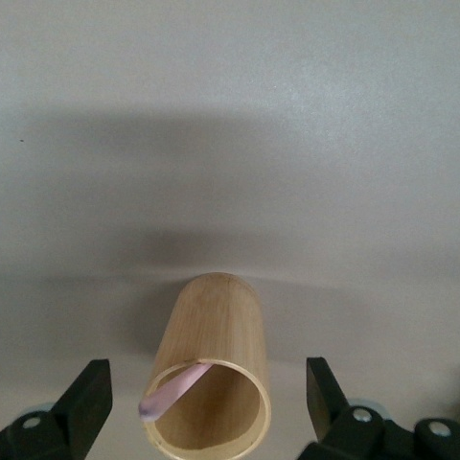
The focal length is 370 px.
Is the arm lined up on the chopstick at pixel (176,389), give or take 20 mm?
No

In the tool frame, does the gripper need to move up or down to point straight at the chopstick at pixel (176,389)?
It's down in the gripper's frame.

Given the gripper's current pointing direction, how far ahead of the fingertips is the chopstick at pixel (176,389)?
Around 47 mm to go.

